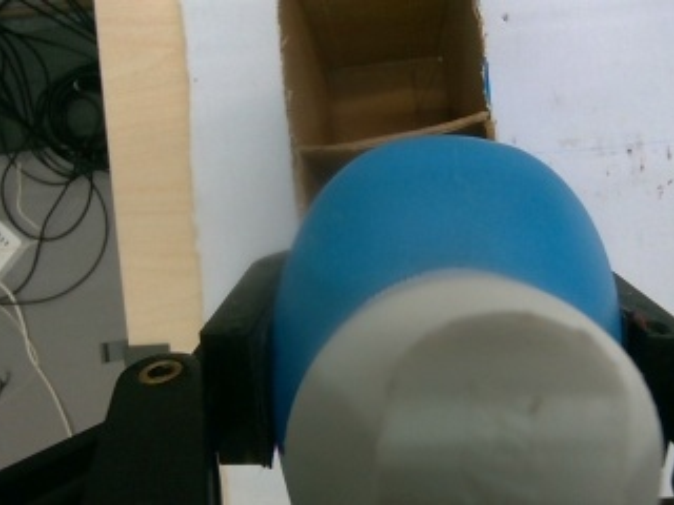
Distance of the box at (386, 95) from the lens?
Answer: 38 centimeters.
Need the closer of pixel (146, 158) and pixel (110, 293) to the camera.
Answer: Pixel (146, 158).
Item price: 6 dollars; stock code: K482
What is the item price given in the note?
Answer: The item price is 6 dollars.
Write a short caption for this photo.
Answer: Gripper holding a blue and white object
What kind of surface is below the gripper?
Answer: A white-covered tabletop
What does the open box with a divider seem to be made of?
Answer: Cardboard
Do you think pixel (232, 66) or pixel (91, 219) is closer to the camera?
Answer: Pixel (232, 66).
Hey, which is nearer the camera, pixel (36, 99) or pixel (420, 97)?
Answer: Pixel (420, 97).
